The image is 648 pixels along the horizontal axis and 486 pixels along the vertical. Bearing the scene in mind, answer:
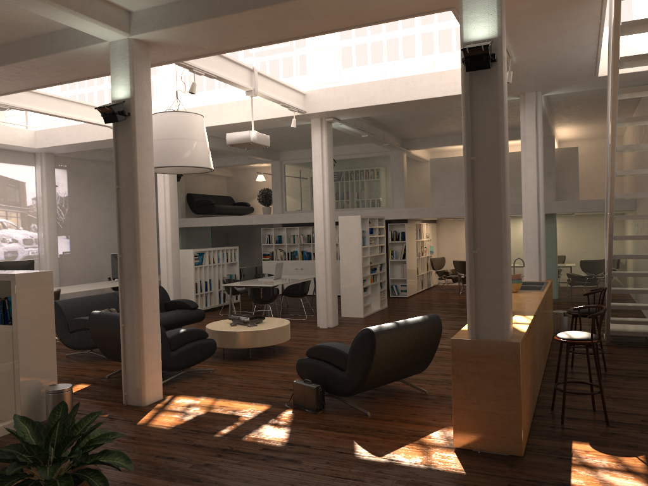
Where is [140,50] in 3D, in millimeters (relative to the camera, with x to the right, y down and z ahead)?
(-2520, -2642, 7694)

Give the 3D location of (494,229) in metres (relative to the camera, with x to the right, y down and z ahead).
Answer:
(1.72, -0.14, 5.65)

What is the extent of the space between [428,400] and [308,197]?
13956 millimetres

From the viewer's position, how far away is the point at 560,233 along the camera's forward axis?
16652 mm

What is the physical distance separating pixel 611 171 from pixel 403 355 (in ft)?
13.1

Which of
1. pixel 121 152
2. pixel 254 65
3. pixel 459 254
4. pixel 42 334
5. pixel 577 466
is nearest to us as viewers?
pixel 577 466

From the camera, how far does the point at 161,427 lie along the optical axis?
6.81 meters

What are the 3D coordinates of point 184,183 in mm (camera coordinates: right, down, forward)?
(-5814, -2465, 23381)

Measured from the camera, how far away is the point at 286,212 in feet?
69.4

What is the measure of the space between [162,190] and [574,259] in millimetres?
11986

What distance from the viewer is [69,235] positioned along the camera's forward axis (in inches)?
729

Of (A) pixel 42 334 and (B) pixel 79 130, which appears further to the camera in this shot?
(B) pixel 79 130

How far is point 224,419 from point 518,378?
3.61 meters

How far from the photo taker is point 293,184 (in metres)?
21.1

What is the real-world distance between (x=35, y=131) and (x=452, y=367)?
15029 millimetres

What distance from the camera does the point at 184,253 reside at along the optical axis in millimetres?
16192

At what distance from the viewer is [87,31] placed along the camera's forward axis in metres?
7.28

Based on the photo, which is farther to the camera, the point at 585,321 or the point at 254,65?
the point at 254,65

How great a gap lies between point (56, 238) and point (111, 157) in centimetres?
369

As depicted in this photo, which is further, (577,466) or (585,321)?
(585,321)

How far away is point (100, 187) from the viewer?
1973 cm

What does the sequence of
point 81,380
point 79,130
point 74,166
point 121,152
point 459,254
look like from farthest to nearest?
point 459,254 > point 74,166 > point 79,130 > point 81,380 > point 121,152

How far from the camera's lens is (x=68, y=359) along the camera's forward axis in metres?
10.8
